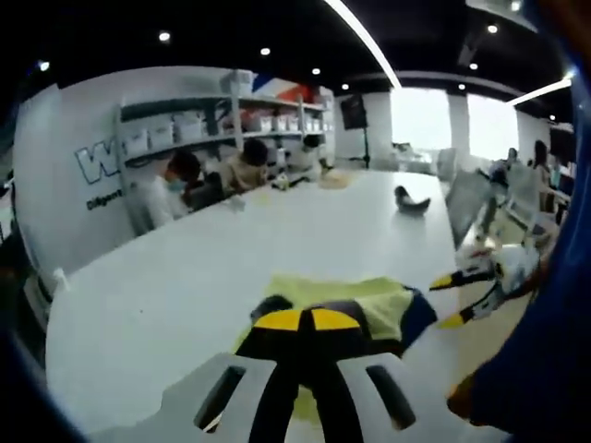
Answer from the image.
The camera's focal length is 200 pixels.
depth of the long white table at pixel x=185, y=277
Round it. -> 47 centimetres
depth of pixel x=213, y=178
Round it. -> 224 centimetres
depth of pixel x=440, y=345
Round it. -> 22 centimetres
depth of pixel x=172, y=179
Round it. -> 112 centimetres
